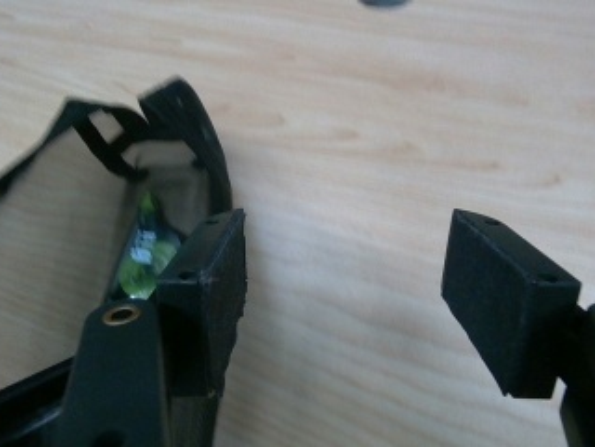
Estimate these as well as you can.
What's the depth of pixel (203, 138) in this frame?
19.0cm.
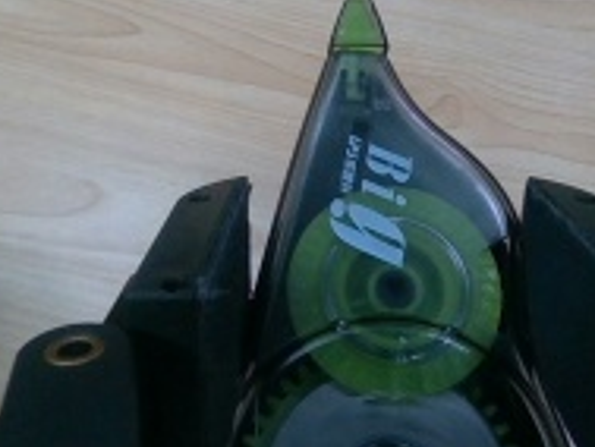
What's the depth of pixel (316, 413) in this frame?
8.3cm.
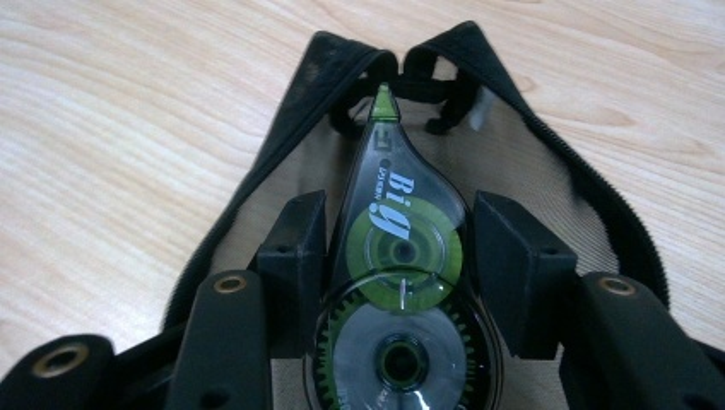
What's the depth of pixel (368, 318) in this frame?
8.3cm.
